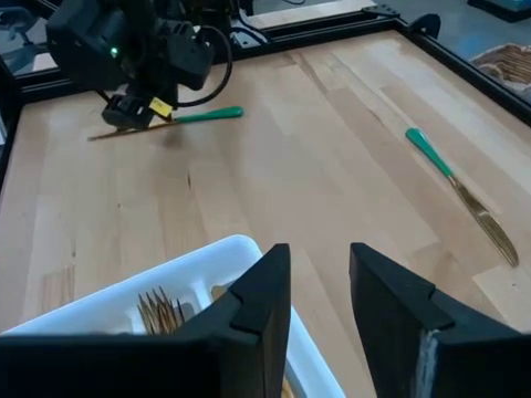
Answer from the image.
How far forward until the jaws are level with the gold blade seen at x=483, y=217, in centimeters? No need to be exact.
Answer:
28
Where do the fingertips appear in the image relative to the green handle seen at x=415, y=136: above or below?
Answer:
below
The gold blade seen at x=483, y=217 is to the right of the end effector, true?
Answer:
yes
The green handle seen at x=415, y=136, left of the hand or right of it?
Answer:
right
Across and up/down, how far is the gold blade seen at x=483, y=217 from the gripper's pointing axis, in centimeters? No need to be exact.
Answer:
right 21, down 11
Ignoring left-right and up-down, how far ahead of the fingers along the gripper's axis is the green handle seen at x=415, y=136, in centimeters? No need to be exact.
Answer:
41
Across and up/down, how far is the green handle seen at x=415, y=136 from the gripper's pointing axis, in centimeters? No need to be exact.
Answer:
right 16, down 4
